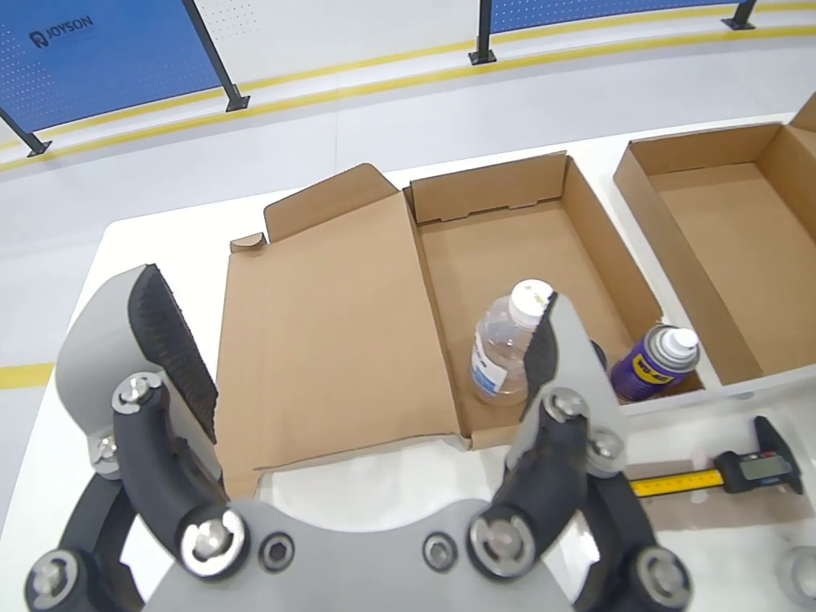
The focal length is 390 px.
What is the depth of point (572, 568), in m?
0.321
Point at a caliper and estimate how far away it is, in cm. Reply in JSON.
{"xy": [720, 475], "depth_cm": 32.9}
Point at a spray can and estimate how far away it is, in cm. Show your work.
Position in the image: (651, 360)
Opposite edges: (636, 342), (675, 385)
Apparent size = √((675 - 636)² + (385 - 342)²) = 58 px
Actual size ≈ 4.7 cm
Depth = focal length × actual size / apparent size = 390 × 4.7 / 58 = 31.6 cm
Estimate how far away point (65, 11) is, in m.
1.870
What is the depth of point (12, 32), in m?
1.917
